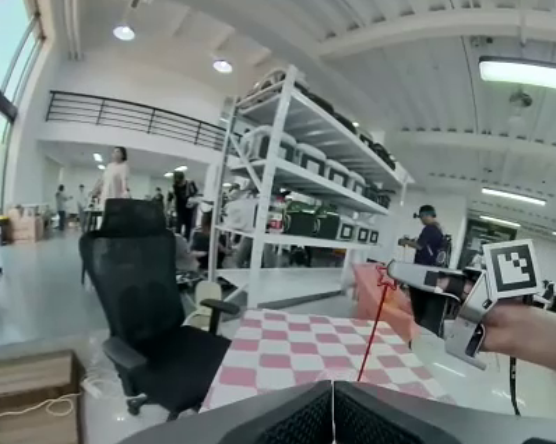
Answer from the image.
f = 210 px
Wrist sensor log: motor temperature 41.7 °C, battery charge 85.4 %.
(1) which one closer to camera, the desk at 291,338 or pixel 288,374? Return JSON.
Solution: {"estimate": "pixel 288,374"}
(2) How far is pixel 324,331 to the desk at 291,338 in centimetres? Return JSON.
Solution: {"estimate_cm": 14.3}
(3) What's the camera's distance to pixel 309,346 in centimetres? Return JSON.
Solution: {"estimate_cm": 56.7}
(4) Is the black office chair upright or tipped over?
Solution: Upright
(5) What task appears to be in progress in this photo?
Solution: A person appears to be using a hand-held gripper to handle a thin red stick with a star-shaped end above a checkered surface.
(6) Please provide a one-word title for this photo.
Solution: Workshop
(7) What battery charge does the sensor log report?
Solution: The reported battery charge is 85.4 %.
